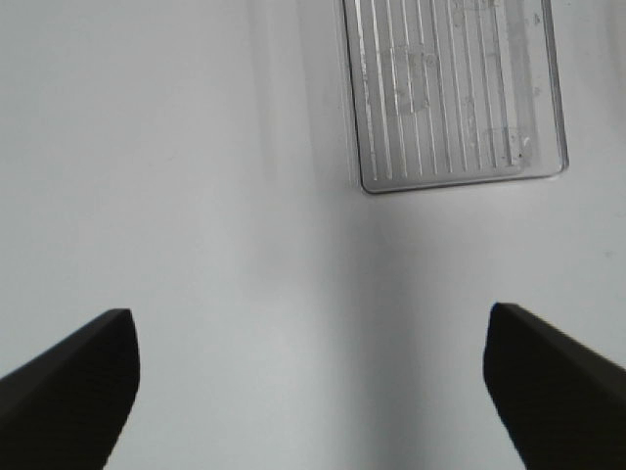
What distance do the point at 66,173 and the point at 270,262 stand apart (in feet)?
0.535

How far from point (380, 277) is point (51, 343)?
0.797ft

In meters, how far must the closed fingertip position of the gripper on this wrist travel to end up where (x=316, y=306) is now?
0.236

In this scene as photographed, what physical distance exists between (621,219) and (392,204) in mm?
166

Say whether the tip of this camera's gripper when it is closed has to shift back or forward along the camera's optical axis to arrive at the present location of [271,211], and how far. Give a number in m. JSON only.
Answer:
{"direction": "forward", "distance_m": 0.235}

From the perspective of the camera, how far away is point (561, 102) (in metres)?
0.357

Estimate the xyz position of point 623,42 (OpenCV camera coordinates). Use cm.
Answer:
(22.9, -12.5, 35.7)

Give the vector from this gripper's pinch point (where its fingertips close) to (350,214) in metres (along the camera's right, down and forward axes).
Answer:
(0.029, -0.031, 0.235)

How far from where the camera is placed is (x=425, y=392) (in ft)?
1.149

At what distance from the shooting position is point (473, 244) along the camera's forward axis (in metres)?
0.355

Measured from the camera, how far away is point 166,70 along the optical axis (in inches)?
14.04

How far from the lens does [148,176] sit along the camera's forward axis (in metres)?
0.356

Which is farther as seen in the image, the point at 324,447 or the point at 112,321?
the point at 324,447

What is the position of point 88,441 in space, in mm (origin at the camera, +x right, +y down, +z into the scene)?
(-44, 45, 96)

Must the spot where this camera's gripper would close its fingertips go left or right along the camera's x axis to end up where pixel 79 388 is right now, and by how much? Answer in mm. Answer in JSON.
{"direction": "left", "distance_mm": 44}

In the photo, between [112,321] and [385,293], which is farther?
[385,293]

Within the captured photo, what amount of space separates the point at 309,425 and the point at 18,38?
352mm

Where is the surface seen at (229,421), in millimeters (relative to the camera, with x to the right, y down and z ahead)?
(-59, 149, 350)

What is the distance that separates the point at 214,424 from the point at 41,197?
207mm

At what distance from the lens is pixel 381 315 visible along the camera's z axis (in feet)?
1.159

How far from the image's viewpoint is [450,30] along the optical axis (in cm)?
35.7

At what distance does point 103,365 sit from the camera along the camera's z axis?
101mm

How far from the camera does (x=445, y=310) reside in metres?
0.353

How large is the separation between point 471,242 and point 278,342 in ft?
0.523
